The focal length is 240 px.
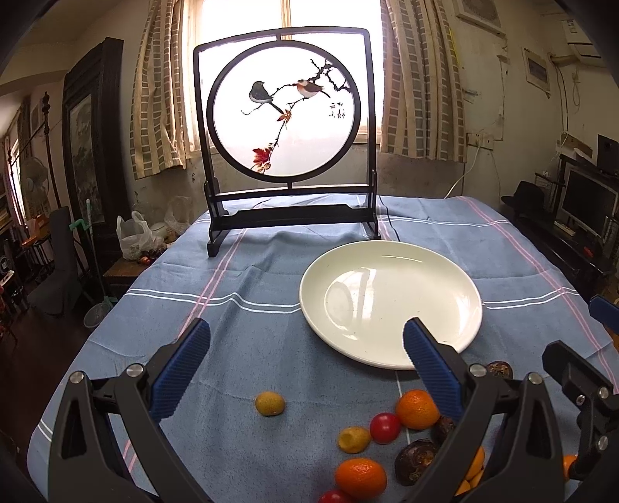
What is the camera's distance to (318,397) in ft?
0.679

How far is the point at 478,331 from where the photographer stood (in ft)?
0.807

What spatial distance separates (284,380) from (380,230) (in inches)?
15.54

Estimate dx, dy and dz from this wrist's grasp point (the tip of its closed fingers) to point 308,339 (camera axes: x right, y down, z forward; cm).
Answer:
(0.3, 6.8, 14.6)

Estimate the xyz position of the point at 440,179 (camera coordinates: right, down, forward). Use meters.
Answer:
(0.702, -0.395, 1.062)

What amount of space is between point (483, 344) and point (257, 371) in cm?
28.3

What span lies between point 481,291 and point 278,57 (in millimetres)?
557

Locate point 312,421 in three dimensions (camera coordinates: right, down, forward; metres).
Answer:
(0.006, 0.157, 0.184)

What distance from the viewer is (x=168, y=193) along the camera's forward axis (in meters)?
1.220

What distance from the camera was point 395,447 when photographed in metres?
0.151

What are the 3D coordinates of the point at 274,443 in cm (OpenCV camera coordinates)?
(-2.9, 17.2, 16.4)

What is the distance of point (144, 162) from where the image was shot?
88.5 cm

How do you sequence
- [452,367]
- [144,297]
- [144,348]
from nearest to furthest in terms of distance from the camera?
[452,367] → [144,348] → [144,297]

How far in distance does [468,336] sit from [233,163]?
483 millimetres

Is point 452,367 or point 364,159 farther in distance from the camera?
point 364,159

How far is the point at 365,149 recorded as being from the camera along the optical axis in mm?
1055

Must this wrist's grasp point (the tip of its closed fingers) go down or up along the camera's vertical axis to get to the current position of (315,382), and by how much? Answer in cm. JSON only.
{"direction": "down", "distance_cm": 9.8}

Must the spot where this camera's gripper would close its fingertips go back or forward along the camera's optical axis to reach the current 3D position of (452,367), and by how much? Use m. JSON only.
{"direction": "back", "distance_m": 0.063}

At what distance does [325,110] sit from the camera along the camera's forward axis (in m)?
0.398

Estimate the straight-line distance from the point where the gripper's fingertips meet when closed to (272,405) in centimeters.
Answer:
12.3

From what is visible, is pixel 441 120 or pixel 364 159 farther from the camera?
pixel 364 159

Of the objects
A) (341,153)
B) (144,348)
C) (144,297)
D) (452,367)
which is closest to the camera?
(452,367)

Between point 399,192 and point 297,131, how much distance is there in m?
0.879

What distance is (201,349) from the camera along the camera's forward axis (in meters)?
0.096

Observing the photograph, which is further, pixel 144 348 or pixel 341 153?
pixel 341 153

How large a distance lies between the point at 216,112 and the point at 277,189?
20.6 centimetres

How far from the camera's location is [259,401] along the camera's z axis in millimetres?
190
